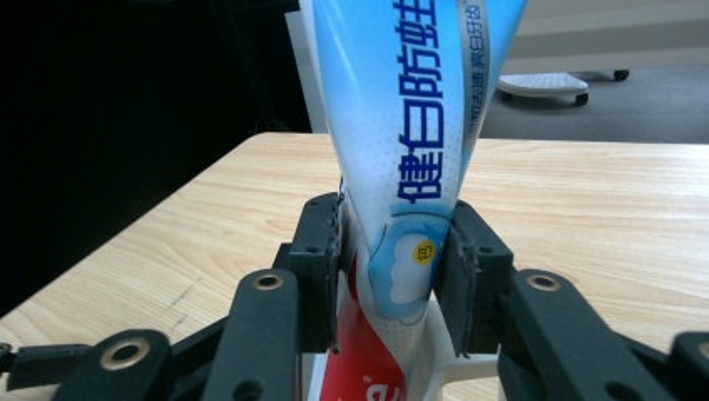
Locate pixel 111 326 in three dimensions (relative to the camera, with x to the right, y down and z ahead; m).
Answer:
(-0.185, 0.097, 0.276)

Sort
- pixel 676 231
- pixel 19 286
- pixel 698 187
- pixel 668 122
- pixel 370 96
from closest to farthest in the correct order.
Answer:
pixel 370 96
pixel 676 231
pixel 698 187
pixel 19 286
pixel 668 122

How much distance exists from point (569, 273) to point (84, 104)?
1.305 meters

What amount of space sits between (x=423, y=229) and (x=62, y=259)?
4.494 feet

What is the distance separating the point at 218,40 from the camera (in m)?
1.440

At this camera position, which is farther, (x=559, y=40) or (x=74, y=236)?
(x=559, y=40)

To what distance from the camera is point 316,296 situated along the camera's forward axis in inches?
3.03

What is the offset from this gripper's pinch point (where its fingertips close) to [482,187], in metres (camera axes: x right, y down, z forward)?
(0.107, -0.018, 0.215)

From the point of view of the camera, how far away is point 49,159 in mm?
1017

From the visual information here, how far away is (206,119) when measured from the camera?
58.26 inches

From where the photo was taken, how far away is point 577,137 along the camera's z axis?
60.37 inches

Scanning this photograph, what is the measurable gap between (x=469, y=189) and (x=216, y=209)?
25.6 centimetres

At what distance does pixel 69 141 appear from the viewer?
105.6cm

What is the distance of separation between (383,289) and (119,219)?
1.410 metres

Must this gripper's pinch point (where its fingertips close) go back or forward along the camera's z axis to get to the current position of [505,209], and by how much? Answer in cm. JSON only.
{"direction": "forward", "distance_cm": 18.4}

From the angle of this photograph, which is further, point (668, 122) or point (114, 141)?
point (668, 122)

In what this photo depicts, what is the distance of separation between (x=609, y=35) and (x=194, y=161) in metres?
1.550

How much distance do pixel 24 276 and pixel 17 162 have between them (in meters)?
0.321

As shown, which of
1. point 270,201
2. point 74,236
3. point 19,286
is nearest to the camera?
point 270,201

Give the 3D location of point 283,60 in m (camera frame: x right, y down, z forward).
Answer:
(-0.277, -0.549, 1.428)

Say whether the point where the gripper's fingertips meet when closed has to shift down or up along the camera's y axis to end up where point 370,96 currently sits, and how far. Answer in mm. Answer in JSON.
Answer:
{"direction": "up", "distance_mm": 28}

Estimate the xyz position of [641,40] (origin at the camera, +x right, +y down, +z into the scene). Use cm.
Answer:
(90.7, -50.3, 113.9)

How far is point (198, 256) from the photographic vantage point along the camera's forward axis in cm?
32.4

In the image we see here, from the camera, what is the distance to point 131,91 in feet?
3.902

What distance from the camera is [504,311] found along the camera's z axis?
73mm

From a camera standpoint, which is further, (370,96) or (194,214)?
(194,214)

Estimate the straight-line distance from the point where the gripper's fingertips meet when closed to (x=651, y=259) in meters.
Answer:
0.217
